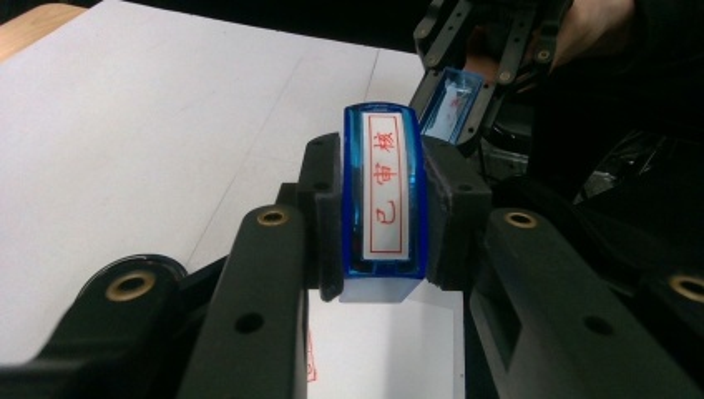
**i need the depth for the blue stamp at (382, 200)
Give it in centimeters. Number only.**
8.8

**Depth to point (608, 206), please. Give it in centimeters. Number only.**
33.5

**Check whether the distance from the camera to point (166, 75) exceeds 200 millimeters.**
Yep

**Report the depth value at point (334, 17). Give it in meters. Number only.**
0.545

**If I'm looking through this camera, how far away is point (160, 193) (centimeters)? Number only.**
29.5

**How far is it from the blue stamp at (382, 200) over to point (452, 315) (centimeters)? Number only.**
19.5

